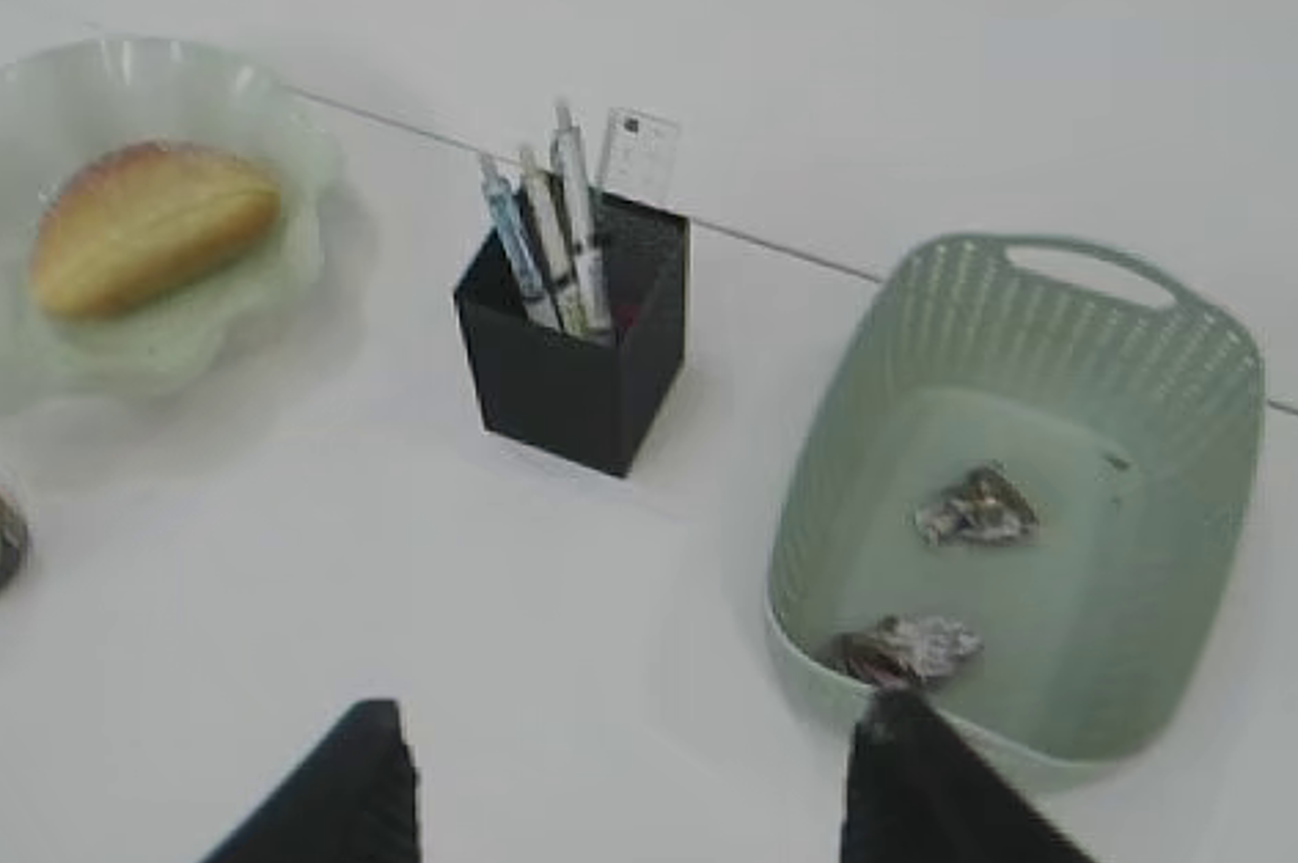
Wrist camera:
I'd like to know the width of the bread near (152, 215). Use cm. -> 6.5 cm.
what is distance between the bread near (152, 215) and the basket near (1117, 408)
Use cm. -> 43.8 cm.
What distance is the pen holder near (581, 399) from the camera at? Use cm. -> 55.3 cm.
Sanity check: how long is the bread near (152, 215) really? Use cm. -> 11.3 cm.
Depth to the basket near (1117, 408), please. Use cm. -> 59.0 cm.
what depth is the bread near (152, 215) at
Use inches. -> 24.1 in.
